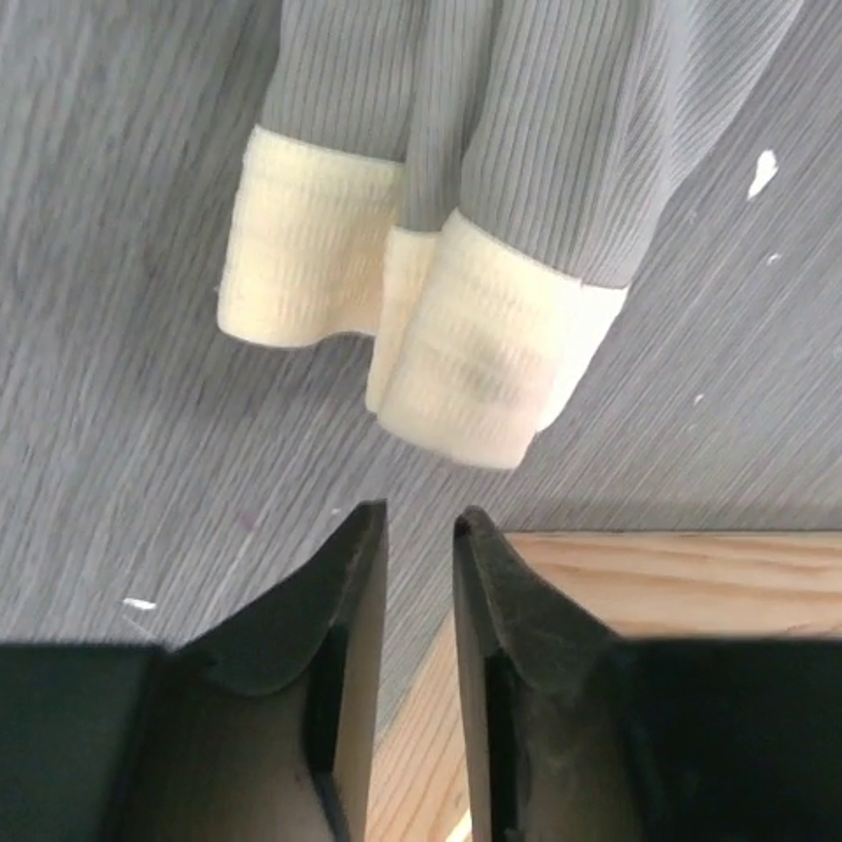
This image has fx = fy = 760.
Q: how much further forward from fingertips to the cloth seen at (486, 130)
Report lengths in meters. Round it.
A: The along-axis distance from the fingertips to the cloth seen at (486, 130) works out to 0.02 m.
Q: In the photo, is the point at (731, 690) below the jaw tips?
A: Yes.
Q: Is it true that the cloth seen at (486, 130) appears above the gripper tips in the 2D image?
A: Yes.
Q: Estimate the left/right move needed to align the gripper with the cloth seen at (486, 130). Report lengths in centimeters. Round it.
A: In the left-right direction, the cloth seen at (486, 130) is displaced from the claw by 1 cm to the right.
